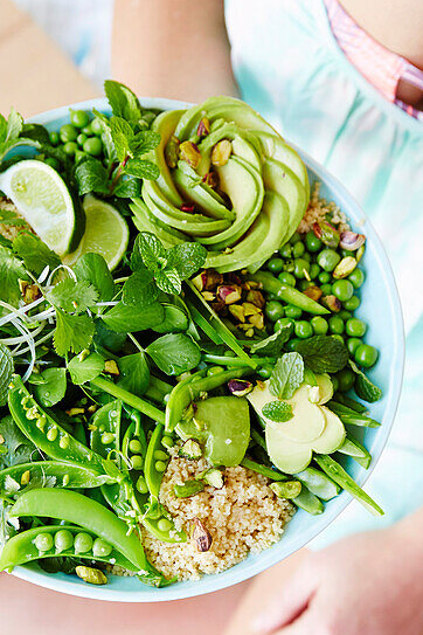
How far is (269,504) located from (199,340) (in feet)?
0.36

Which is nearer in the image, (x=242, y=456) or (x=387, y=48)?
(x=242, y=456)

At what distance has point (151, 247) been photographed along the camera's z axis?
0.55 m

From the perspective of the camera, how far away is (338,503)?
59 cm

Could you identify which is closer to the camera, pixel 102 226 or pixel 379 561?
pixel 102 226

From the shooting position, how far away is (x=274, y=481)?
1.93 feet

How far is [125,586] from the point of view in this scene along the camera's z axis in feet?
1.92

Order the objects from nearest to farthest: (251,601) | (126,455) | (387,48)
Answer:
(126,455), (387,48), (251,601)

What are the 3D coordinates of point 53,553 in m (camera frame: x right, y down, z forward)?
(-0.09, 0.14, 0.56)

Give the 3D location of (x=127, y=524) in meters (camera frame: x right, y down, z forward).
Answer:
(-0.05, 0.12, 0.56)

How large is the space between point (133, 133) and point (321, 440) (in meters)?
0.21

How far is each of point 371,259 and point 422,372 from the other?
293 millimetres

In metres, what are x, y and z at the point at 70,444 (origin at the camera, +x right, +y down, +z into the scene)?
(-0.08, 0.07, 0.55)

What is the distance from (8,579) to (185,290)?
53 cm

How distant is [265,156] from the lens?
1.94ft

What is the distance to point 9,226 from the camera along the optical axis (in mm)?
595

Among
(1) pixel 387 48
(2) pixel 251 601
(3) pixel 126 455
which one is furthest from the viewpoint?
(2) pixel 251 601

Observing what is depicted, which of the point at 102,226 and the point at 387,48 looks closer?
the point at 102,226

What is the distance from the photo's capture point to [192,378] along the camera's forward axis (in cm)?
56

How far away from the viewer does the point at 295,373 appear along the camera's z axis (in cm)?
55

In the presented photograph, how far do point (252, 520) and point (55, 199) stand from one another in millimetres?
231

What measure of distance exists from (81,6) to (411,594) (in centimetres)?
86

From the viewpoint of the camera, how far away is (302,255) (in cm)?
62
